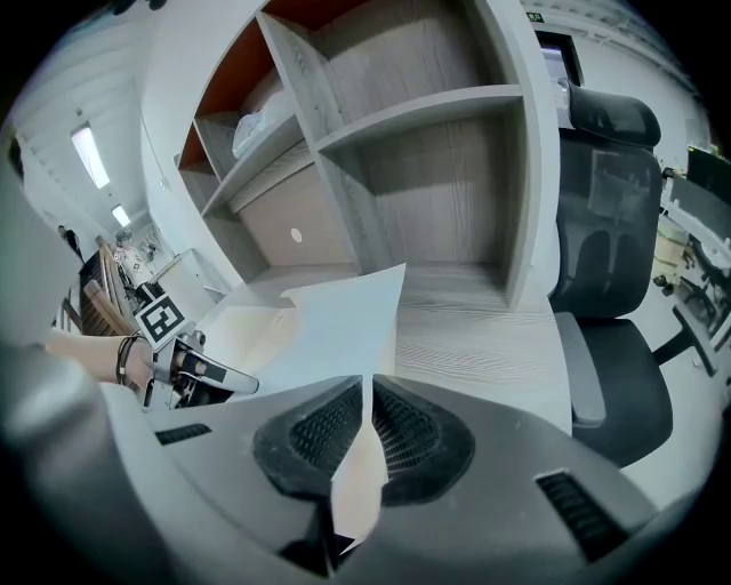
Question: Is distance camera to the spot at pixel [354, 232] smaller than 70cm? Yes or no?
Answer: Yes

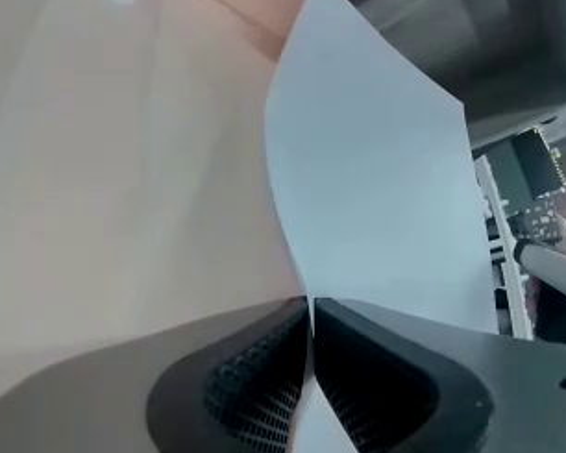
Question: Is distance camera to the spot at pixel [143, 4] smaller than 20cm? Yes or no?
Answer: Yes

